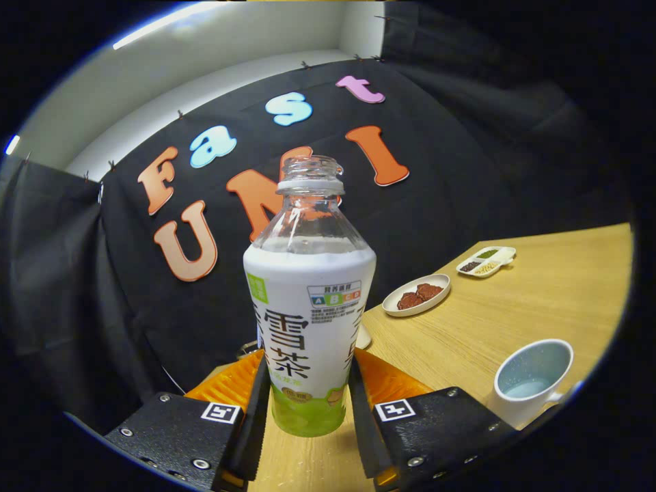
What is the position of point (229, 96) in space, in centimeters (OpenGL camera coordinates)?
(-50.7, 95.4, -86.1)

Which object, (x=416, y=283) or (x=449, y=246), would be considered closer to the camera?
(x=416, y=283)

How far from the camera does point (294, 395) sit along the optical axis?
9.7 centimetres

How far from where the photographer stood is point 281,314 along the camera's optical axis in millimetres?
82

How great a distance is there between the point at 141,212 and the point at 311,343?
1.101 metres

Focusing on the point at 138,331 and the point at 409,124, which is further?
the point at 409,124

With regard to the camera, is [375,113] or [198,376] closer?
[198,376]

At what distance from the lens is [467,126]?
85.3 cm

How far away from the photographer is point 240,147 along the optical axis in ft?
2.584

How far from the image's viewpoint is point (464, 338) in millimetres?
306

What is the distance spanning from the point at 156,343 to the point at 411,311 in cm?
98.4

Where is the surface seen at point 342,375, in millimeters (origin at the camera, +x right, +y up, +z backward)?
(9, -79, -101)

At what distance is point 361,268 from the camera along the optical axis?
0.275ft

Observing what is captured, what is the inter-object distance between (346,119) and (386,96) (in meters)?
0.340

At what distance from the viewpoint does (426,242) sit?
78.8cm

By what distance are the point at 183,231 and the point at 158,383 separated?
744mm

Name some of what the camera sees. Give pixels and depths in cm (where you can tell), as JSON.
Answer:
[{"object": "cup", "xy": [531, 382]}, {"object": "bottle", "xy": [309, 320], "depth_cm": 8.2}, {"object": "bench", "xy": [521, 307]}]

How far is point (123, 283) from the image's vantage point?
0.676 metres
